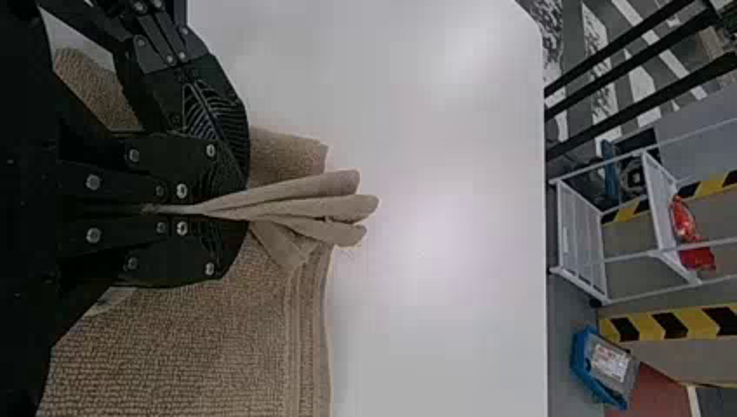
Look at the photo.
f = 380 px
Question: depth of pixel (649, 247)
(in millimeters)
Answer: 1850 mm

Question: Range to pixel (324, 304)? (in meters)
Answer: 0.248 m

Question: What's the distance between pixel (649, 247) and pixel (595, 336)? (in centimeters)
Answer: 54.6 cm

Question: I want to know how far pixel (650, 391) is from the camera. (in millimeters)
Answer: 1984 mm

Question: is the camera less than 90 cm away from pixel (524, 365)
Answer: Yes

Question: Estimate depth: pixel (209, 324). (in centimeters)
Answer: 21.1 cm

